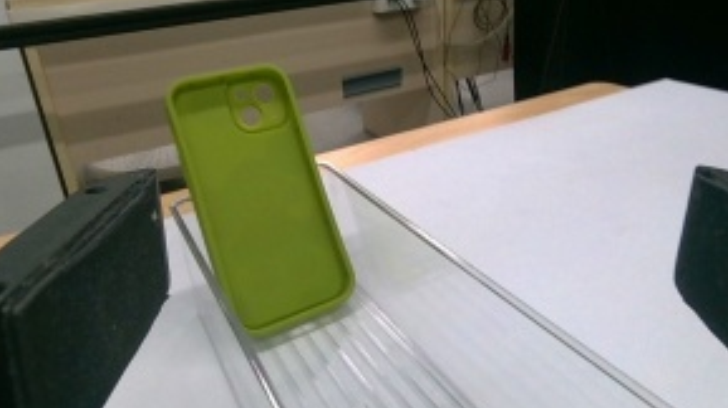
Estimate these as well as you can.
The picture puts the tray at (532, 336) at a depth of twenty centimetres.
For the phone case at (260, 197), the width is eight centimetres.
The maximum extent of the phone case at (260, 197) is roughly fifteen centimetres.
